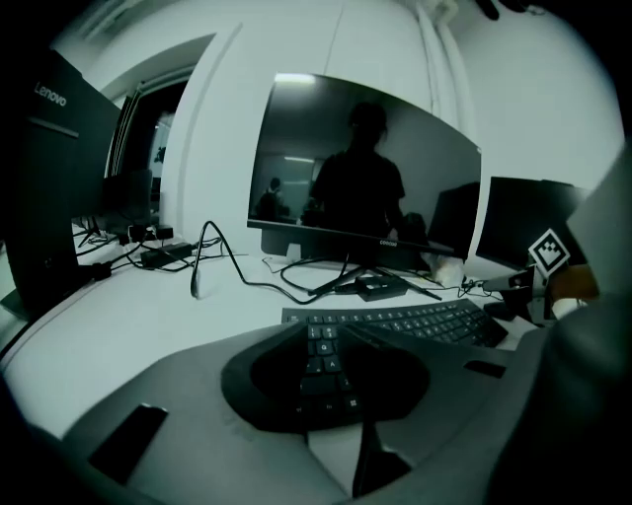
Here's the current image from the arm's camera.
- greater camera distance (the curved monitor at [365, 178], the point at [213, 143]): point at [213, 143]
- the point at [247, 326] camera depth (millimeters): 172
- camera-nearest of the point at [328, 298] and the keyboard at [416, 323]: keyboard at [416, 323]
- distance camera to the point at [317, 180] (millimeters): 278
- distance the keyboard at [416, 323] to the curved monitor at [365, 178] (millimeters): 282
